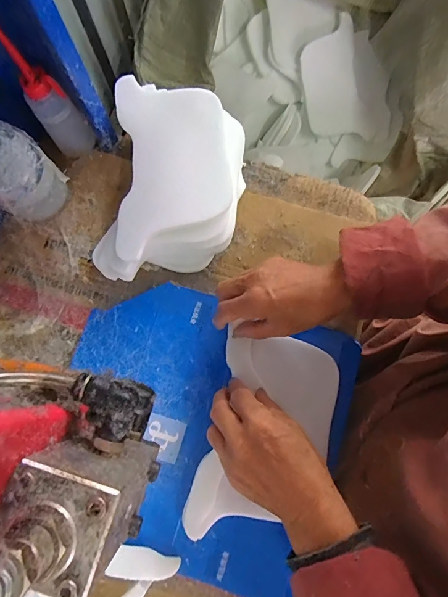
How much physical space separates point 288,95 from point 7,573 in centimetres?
90.6

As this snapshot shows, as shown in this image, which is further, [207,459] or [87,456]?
[207,459]

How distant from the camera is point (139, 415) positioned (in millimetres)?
180

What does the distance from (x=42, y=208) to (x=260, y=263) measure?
278 millimetres

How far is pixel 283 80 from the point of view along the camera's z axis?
2.589 feet

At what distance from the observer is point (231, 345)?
41.6 centimetres

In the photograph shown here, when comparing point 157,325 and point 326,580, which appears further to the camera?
point 157,325

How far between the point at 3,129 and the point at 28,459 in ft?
1.23

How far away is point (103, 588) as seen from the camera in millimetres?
378

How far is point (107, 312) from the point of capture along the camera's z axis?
17.56 inches

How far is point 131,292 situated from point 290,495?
28.7 centimetres

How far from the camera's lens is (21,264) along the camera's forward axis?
18.12 inches

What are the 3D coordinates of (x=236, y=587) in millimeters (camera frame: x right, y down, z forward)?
(13, 304, 379)

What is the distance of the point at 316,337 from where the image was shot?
1.401 feet

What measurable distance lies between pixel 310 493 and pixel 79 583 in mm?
232

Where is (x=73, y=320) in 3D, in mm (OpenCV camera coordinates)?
(-188, 27, 450)

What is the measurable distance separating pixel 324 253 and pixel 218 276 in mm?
139

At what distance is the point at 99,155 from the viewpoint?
0.50 meters

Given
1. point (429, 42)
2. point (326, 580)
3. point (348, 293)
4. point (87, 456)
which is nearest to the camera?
point (87, 456)

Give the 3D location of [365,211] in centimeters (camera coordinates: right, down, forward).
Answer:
(18.8, -11.6, 48.1)

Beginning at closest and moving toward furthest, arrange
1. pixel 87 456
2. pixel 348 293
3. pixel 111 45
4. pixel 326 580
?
pixel 87 456 < pixel 326 580 < pixel 348 293 < pixel 111 45

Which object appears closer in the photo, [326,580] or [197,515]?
[326,580]

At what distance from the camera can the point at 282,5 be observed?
0.74 m
